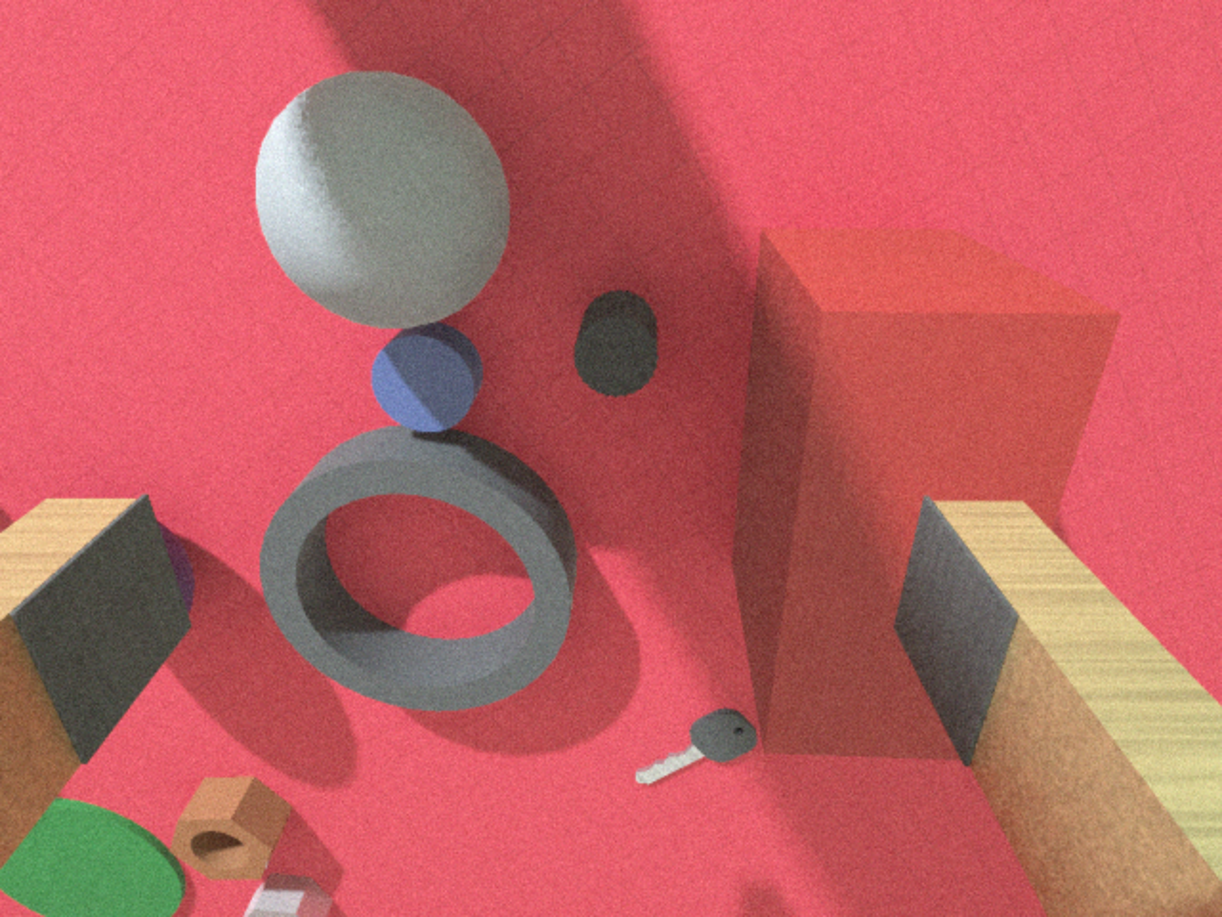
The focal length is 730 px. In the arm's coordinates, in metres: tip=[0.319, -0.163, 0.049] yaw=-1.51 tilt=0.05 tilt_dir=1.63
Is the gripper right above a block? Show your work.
Block: pixel (875, 430)
Spot straight below the gripper: (588, 346)
Offset right in the picture ≈ 0.057 m
Offset up in the picture ≈ 0.003 m
Picture right, in the arm's axes = (cos(yaw), sin(yaw)) = (cos(-1.51), sin(-1.51)) = (0.061, -0.998)
Picture up, in the arm's axes = (-sin(yaw), cos(yaw)) = (0.998, 0.061)
Move = offset right × picture right + offset up × picture up = 0.057 × (0.061, -0.998) + 0.003 × (0.998, 0.061) = (0.006, -0.057) m
Target = tip + move = (0.319, -0.163) + (0.006, -0.057) = (0.325, -0.220) m
Distance to move = √(0.006² + (-0.057)²) = 0.057 m
Lined up (within 0.02 m)? 0.057 ≥ 0.02, so no
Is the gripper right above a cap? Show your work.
Cap: pixel (617, 344)
Spot straight below the gripper: (588, 346)
Offset right in the picture ≈ 0.007 m
Offset up in the picture ≈ 0.001 m
Picture right, in the arm's axes = (cos(yaw), sin(yaw)) = (cos(-1.51), sin(-1.51)) = (0.061, -0.998)
Picture up, in the arm's axes = (-sin(yaw), cos(yaw)) = (0.998, 0.061)
Move = offset right × picture right + offset up × picture up = 0.007 × (0.061, -0.998) + 0.001 × (0.998, 0.061) = (0.001, -0.007) m
Target = tip + move = (0.319, -0.163) + (0.001, -0.007) = (0.320, -0.170) m
Distance to move = √(0.001² + (-0.007)²) = 0.007 m
Lined up (within 0.02 m)? 0.007 < 0.02, so yes
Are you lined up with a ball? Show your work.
Ball: pixel (382, 199)
Spot straight below the gripper: (588, 346)
Offset right in the picture ≈ -0.039 m
Offset up in the picture ≈ 0.039 m
Picture right, in the arm's axes = (cos(yaw), sin(yaw)) = (cos(-1.51), sin(-1.51)) = (0.061, -0.998)
Picture up, in the arm's axes = (-sin(yaw), cos(yaw)) = (0.998, 0.061)
Move = offset right × picture right + offset up × picture up = -0.039 × (0.061, -0.998) + 0.039 × (0.998, 0.061) = (0.037, 0.041) m
Target = tip + move = (0.319, -0.163) + (0.037, 0.041) = (0.356, -0.122) m
Distance to move = √(0.037² + 0.041²) = 0.055 m
Lined up (within 0.02 m)? 0.055 ≥ 0.02, so no
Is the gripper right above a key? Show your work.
Key: pixel (707, 742)
Spot straight below the gripper: (588, 346)
Offset right in the picture ≈ 0.042 m
Offset up in the picture ≈ -0.168 m
Picture right, in the arm's axes = (cos(yaw), sin(yaw)) = (cos(-1.51), sin(-1.51)) = (0.061, -0.998)
Picture up, in the arm's axes = (-sin(yaw), cos(yaw)) = (0.998, 0.061)
Move = offset right × picture right + offset up × picture up = 0.042 × (0.061, -0.998) + (-0.168) × (0.998, 0.061) = (-0.165, -0.052) m
Target = tip + move = (0.319, -0.163) + (-0.165, -0.052) = (0.154, -0.215) m
Distance to move = √((-0.165)² + (-0.052)²) = 0.173 m
Lined up (within 0.02 m)? 0.173 ≥ 0.02, so no
